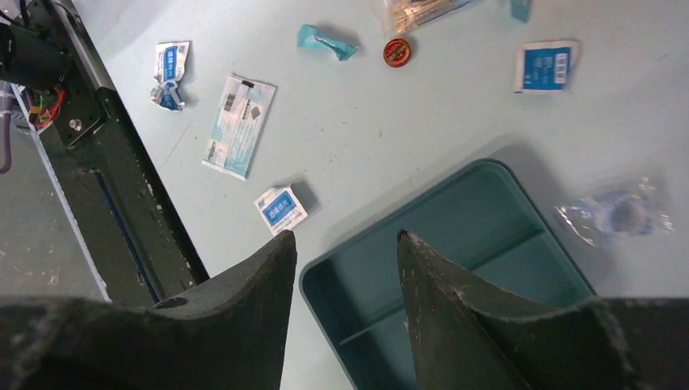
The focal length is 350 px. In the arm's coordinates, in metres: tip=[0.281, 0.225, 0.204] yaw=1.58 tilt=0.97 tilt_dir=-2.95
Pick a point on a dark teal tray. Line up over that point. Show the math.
Dark teal tray: at (474, 217)
Spot straight below the gripper: (398, 225)
Offset right in the image ≈ 0.069 m
Offset up in the image ≈ 0.008 m
Image right, in the arm's axes = (cos(yaw), sin(yaw)) = (cos(1.58), sin(1.58)) = (-0.009, 1.000)
Image up, in the arm's axes = (-sin(yaw), cos(yaw)) = (-1.000, -0.009)
Move = offset right × image right + offset up × image up = 0.069 × (-0.009, 1.000) + 0.008 × (-1.000, -0.009) = (-0.009, 0.069) m
New position = tip + move = (0.281, 0.225) + (-0.009, 0.069) = (0.272, 0.294) m
Length of the move = √((-0.009)² + 0.069²) = 0.070 m
Lined up before the move (within 0.02 m)? 0.070 ≥ 0.02, so no
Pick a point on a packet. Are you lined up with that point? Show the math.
Packet: at (171, 52)
Spot straight below the gripper: (398, 225)
Offset right in the image ≈ -0.260 m
Offset up in the image ≈ 0.198 m
Image right, in the arm's axes = (cos(yaw), sin(yaw)) = (cos(1.58), sin(1.58)) = (-0.009, 1.000)
Image up, in the arm's axes = (-sin(yaw), cos(yaw)) = (-1.000, -0.009)
Move = offset right × image right + offset up × image up = -0.260 × (-0.009, 1.000) + 0.198 × (-1.000, -0.009) = (-0.196, -0.262) m
New position = tip + move = (0.281, 0.225) + (-0.196, -0.262) = (0.085, -0.037) m
Length of the move = √((-0.196)² + (-0.262)²) = 0.327 m
Lined up (within 0.02 m)? 0.327 ≥ 0.02, so no
